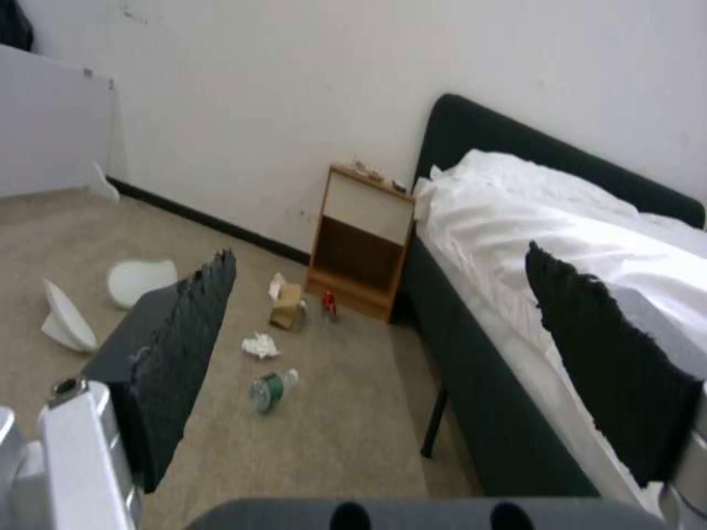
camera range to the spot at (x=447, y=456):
1.00 m
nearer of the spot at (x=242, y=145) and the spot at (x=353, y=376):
The spot at (x=353, y=376)
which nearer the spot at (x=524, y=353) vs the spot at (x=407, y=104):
The spot at (x=524, y=353)
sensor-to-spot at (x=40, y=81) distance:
1.33 m
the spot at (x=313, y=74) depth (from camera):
1.73 m
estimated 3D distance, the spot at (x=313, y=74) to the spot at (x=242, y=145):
0.44 m
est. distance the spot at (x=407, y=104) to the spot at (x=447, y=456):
1.25 m
